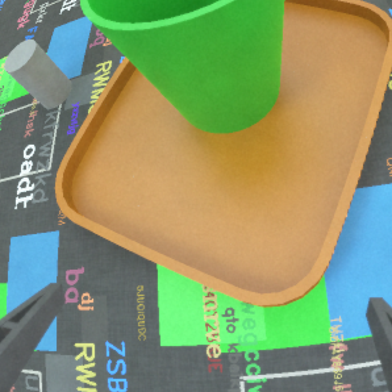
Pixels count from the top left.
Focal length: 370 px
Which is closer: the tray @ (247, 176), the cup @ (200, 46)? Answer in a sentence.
Between the tray @ (247, 176) and the cup @ (200, 46), the lens is nearest to the cup.
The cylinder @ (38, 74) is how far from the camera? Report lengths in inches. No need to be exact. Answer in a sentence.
The camera sees the cylinder @ (38, 74) at a depth of 8 inches.
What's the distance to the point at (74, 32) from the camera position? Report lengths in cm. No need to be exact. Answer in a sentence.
Seen from the camera, the point at (74, 32) lies at a depth of 26 centimetres.
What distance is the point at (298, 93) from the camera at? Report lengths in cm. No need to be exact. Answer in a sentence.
From the lens, the point at (298, 93) is about 18 centimetres away.
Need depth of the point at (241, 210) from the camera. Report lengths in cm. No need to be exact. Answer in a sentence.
The range from the camera to the point at (241, 210) is 17 centimetres.
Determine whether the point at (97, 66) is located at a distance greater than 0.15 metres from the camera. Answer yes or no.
yes
